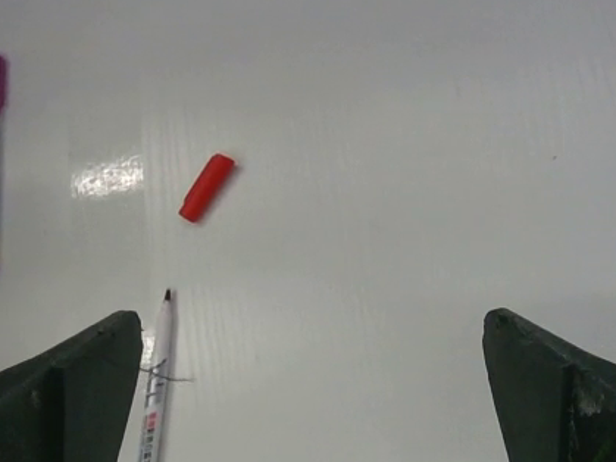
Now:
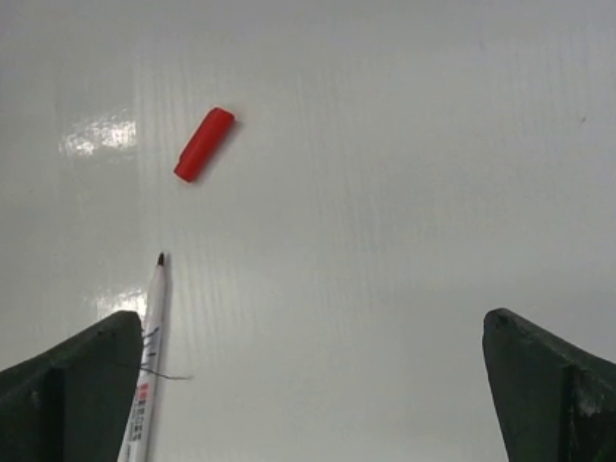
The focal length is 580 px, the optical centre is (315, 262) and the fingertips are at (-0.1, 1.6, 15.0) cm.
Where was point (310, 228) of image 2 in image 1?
[308, 262]
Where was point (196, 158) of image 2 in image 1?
[199, 200]
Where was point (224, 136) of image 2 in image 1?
[225, 180]
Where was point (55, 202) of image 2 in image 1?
[68, 243]
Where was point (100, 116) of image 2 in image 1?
[110, 164]
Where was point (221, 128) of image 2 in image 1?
[222, 173]
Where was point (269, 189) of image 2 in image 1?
[268, 227]
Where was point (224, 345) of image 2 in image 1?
[228, 373]
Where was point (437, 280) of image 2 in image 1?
[433, 303]
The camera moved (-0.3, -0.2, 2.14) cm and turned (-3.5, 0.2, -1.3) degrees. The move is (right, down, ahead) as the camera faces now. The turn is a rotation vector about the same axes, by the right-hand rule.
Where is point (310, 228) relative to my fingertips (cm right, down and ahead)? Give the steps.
Same point in image 1: (308, 262)
Lens distortion: small
Corrected for the turn = (308, 262) rotated by (3.5, -0.2, 1.3) degrees = (306, 226)
Disparity in x = 306 - 310 = -4 px, too small to triangulate
Estimated depth ≈ 29.0 cm
Right of the camera = (x - centre x) × depth / focal length = (310 - 315) × 29.0 / 580 = -0.2 cm
Down from the camera = (y - centre y) × depth / focal length = (228 - 262) × 29.0 / 580 = -1.7 cm
From the fingertips = (right, down, depth) - fingertips = (-0.2, -1.7, 29.0) - (-0.1, 1.6, 15.0) = (-0.1, -3.3, 14.0) cm
Is that point where the fingertips would close? no
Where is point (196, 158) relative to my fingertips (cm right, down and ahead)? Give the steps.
Same point in image 1: (199, 200)
Lens distortion: small
Corrected for the turn = (199, 200) rotated by (3.5, -0.2, 1.3) degrees = (198, 161)
Disparity in y = 161 - 158 = 3 px, too small to triangulate
Estimated depth ≈ 29.5 cm
Right of the camera = (x - centre x) × depth / focal length = (196 - 315) × 29.5 / 580 = -6.1 cm
Down from the camera = (y - centre y) × depth / focal length = (158 - 262) × 29.5 / 580 = -5.3 cm
From the fingertips = (right, down, depth) - fingertips = (-6.1, -5.3, 29.5) - (-0.1, 1.6, 15.0) = (-6.0, -6.9, 14.5) cm
Is that point where the fingertips would close? no
